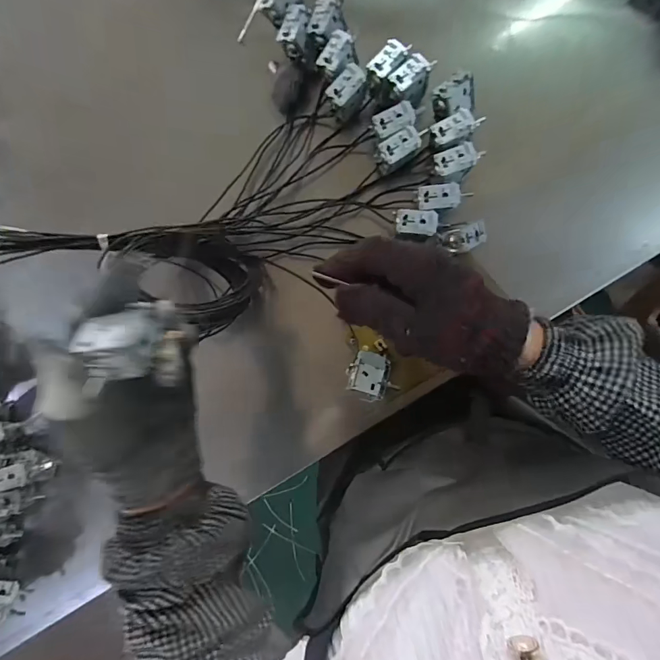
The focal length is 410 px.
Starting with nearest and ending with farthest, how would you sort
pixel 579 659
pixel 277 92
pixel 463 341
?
pixel 579 659, pixel 463 341, pixel 277 92

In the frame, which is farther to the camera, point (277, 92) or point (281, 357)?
point (281, 357)

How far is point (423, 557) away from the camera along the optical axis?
21.7cm

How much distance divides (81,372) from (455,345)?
22.7 cm

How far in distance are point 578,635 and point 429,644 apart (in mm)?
63

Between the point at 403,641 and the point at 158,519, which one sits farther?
the point at 158,519

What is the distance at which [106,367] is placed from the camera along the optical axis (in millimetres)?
234

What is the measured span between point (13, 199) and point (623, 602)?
736 millimetres

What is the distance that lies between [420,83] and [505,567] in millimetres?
418

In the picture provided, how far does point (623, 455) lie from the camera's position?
0.285 meters

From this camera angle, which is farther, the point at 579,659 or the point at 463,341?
the point at 463,341

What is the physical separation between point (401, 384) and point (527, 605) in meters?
0.272

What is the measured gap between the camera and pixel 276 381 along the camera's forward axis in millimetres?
628

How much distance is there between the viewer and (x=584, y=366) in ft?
0.882

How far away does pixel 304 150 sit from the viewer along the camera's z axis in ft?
1.590

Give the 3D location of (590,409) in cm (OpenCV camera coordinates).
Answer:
(16.9, 5.1, 26.7)

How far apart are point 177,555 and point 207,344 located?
13.51 inches

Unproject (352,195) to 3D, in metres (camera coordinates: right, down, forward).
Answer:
(0.025, -0.152, 0.463)

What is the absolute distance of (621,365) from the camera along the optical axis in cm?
25.6

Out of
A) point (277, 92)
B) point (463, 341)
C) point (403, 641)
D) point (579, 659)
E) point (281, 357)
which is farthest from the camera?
point (281, 357)

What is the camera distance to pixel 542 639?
177 millimetres

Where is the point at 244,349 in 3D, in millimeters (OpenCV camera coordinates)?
(-126, 28, 609)

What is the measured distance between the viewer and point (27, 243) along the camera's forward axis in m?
0.434
